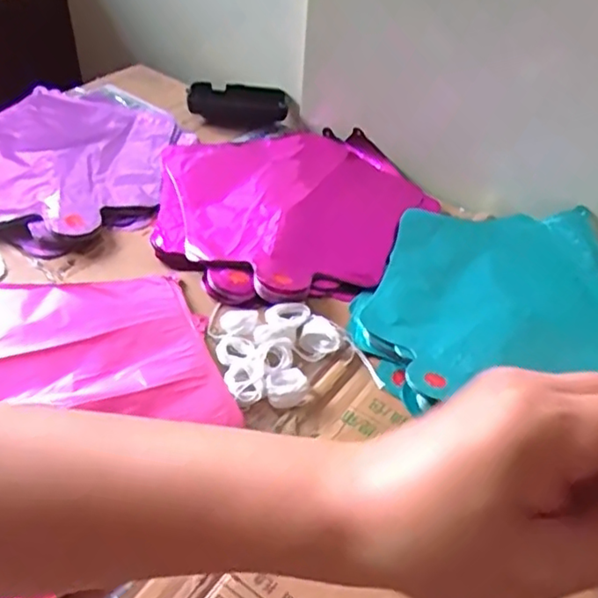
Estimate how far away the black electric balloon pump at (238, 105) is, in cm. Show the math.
Edge pixels: (186, 102), (288, 109)
Real size ≈ 11.4 cm
Size in pixels = √((288 − 186)² + (109 − 102)²) = 102 px
Focal length ≈ 640 px
Depth = focal length × real size ÷ size in pixels = 640 × 11.4 ÷ 102 = 71.5 cm
